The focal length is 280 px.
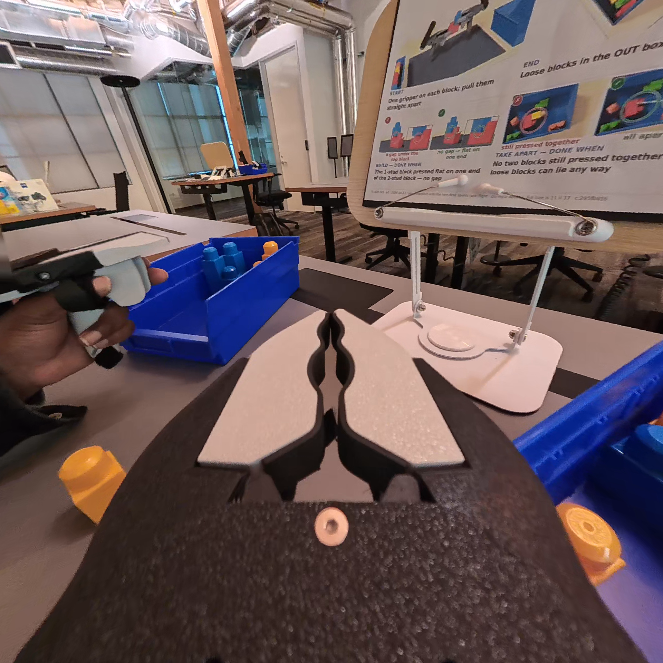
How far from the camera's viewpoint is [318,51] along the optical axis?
429.6cm

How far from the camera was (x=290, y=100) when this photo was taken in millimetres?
4797

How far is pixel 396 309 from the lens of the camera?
1.523ft

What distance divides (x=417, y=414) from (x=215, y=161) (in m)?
3.693

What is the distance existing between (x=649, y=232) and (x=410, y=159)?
0.706 ft

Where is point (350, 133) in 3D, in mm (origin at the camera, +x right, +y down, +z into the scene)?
(326, -3441, 4825)

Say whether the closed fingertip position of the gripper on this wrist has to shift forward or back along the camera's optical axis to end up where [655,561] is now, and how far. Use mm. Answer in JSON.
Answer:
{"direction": "forward", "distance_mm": 27}

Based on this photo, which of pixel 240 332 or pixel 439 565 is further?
pixel 240 332

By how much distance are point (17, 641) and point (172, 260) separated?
1.569ft

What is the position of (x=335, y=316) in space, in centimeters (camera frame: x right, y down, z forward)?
(0.2, -0.6, 11.9)

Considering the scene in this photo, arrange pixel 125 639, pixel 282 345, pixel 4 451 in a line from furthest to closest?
pixel 4 451, pixel 282 345, pixel 125 639

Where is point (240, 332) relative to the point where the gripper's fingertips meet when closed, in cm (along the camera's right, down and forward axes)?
(-13.2, 1.0, 25.9)

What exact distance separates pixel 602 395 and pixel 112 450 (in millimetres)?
404

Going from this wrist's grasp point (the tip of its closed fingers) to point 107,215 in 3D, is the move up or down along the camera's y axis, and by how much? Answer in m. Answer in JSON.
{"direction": "up", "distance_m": 0.592}

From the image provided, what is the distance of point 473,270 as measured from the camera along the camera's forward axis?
2.376 metres

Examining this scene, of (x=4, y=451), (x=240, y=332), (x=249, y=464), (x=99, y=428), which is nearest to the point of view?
(x=249, y=464)

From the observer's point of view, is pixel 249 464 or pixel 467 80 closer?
pixel 249 464

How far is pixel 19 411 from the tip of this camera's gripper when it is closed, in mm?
306

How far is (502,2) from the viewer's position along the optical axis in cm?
23.7

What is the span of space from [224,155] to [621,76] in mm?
3447

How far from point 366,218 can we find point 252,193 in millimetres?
4023

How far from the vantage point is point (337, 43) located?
165.33 inches

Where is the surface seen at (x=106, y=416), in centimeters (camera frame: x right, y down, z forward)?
(-25.9, 9.7, 32.0)

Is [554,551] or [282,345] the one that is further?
[282,345]

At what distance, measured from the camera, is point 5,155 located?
4.949 meters

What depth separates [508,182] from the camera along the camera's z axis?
0.250 metres

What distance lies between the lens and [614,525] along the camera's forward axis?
0.616 ft
